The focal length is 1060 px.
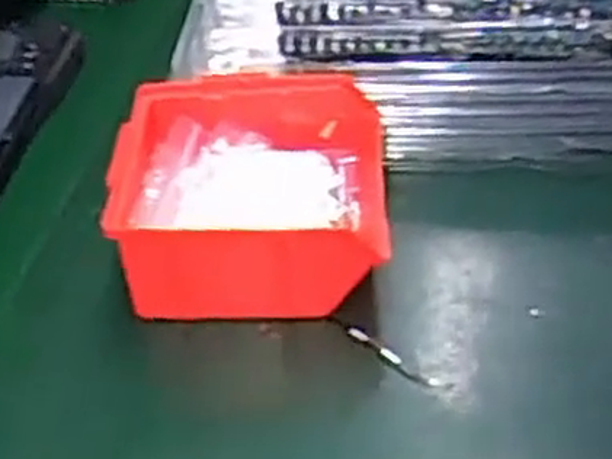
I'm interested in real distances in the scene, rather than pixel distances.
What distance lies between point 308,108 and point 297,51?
4.6cm

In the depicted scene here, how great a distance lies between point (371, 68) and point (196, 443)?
22.7 cm

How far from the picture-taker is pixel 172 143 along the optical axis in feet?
1.884

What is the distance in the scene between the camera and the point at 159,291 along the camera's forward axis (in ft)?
1.707

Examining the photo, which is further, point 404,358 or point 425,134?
point 425,134

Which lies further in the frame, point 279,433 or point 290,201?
point 290,201

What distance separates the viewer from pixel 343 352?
0.515 m

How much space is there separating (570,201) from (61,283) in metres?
0.280

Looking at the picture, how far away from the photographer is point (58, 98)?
2.210ft

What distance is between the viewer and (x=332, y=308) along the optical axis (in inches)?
20.83

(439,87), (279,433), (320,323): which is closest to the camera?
(279,433)

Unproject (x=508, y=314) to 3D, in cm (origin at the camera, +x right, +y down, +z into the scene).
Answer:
(9.7, 4.1, 52.9)

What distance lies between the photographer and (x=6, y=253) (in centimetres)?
56.5

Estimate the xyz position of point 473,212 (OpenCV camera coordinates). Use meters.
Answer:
(0.092, -0.010, 0.595)

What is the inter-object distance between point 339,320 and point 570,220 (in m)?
0.147

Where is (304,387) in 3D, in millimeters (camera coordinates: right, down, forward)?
(-1, 73, 500)

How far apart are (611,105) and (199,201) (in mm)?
230

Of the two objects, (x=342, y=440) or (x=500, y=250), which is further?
(x=500, y=250)

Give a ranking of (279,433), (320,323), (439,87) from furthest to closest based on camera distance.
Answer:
(439,87) → (320,323) → (279,433)

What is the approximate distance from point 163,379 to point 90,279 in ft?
0.266

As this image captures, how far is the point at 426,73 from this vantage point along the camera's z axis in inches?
22.95

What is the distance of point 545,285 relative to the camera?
0.539m

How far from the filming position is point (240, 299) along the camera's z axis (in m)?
0.519
